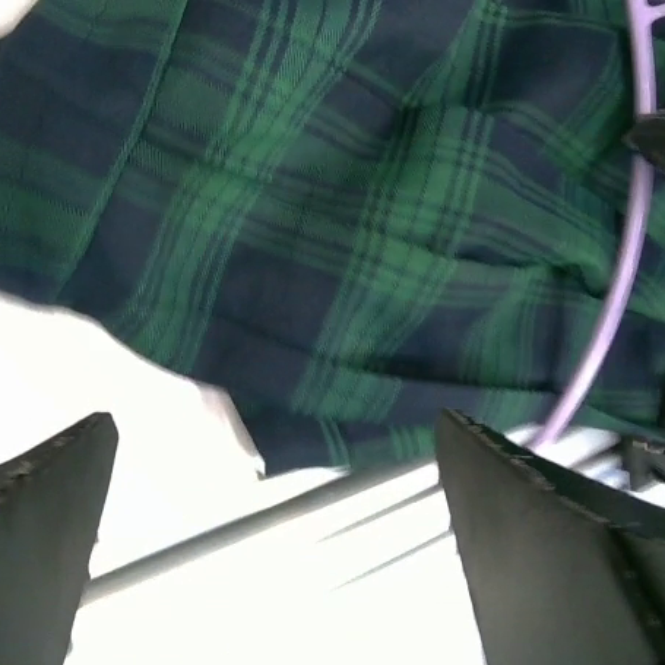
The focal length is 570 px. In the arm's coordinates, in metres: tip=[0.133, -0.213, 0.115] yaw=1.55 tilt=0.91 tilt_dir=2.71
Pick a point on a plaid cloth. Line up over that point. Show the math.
Plaid cloth: pixel (342, 211)
Where the gripper would land: (158, 374)
Error right in the picture ≈ 0.063 m
Error up in the picture ≈ 0.066 m
Picture right, in the arm's axes = (cos(yaw), sin(yaw)) = (cos(1.55), sin(1.55)) = (0.021, 1.000)
Picture up, in the arm's axes = (-sin(yaw), cos(yaw)) = (-1.000, 0.021)
Move = error right · picture right + error up · picture up = 0.063 · (0.021, 1.000) + 0.066 · (-1.000, 0.021) = (-0.065, 0.064) m
New position = tip + move = (0.133, -0.213) + (-0.065, 0.064) = (0.068, -0.149) m
Length of the move = √((-0.065)² + 0.064²) = 0.091 m
Lined up to begin with (within 0.02 m)? 0.091 ≥ 0.02, so no
